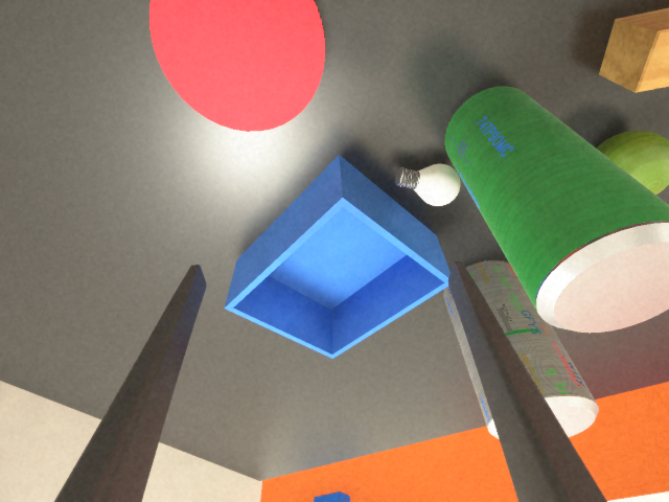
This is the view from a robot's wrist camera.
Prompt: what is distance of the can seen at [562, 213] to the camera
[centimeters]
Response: 12.1 centimeters

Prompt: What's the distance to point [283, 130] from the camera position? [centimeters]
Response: 21.5 centimeters

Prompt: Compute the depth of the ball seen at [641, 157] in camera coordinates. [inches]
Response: 7.7 inches

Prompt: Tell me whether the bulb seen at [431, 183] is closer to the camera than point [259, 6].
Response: No

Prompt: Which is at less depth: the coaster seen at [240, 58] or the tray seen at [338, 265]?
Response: The coaster

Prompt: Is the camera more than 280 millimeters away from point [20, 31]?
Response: No

